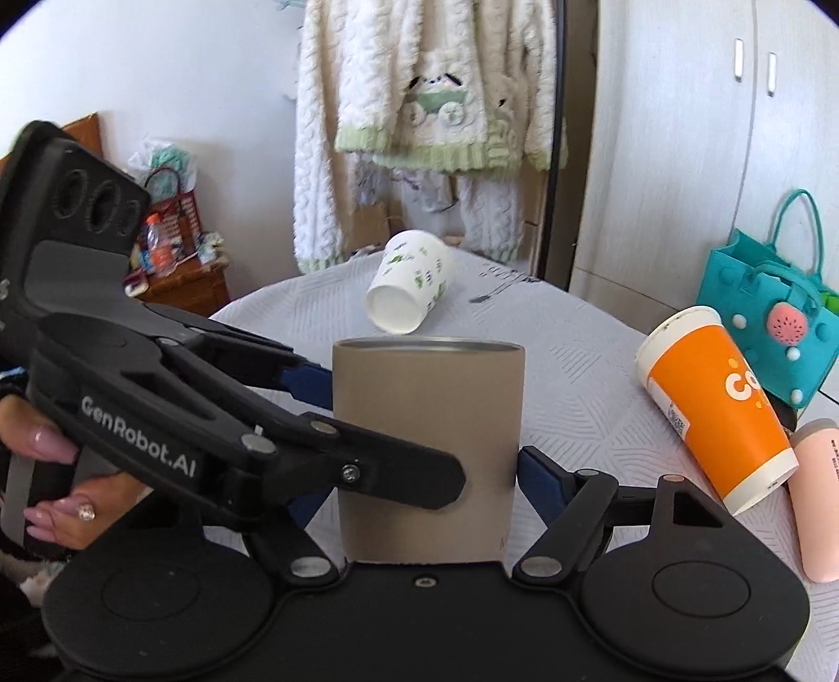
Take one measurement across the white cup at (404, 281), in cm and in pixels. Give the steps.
Physical size ~ 6.0 cm
Endpoints: (378, 270), (441, 296)
Size in pixels = sqrt((441 - 378)**2 + (296 - 270)**2) = 68 px
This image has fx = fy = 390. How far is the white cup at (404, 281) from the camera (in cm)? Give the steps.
Depth = focal length * physical size / size in pixels = 390 * 6.0 / 68 = 34.4 cm
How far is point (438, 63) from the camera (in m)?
0.536
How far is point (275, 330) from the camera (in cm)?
34.8
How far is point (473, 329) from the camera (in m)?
0.342
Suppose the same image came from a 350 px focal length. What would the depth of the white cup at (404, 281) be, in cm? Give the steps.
Depth = focal length * physical size / size in pixels = 350 * 6.0 / 68 = 30.9 cm
